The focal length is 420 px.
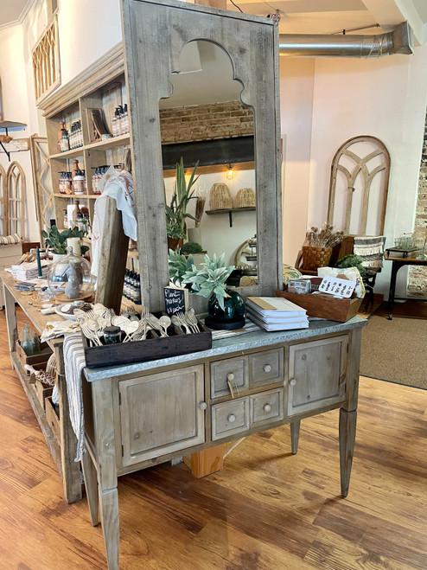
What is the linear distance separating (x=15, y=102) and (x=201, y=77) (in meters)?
4.76

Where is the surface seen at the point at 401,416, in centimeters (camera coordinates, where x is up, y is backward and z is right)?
(-88, -280, 126)

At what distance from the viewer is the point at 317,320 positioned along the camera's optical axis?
1.82 m

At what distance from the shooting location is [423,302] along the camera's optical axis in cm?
586

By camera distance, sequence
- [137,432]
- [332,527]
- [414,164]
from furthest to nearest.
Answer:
[414,164]
[332,527]
[137,432]

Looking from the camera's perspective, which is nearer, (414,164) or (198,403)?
(198,403)

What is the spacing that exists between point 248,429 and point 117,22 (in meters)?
2.20

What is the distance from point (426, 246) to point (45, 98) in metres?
4.80

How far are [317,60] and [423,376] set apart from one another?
183 inches

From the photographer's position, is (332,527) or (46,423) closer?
(332,527)

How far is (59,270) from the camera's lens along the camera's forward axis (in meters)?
2.37

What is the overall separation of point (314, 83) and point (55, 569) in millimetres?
6322

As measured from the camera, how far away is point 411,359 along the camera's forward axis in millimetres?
3764

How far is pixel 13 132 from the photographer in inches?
221

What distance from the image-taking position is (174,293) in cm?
172

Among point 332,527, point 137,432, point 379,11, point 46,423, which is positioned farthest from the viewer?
point 379,11

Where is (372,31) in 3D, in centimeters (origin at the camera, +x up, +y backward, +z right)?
(338, -557, 213)

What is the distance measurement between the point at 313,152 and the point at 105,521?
5.81m

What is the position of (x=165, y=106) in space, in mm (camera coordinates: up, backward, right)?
(733, -1721, -198)

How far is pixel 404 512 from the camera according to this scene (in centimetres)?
196

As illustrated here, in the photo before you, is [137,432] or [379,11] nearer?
[137,432]

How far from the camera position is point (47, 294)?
245 cm

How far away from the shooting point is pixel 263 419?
67.5 inches
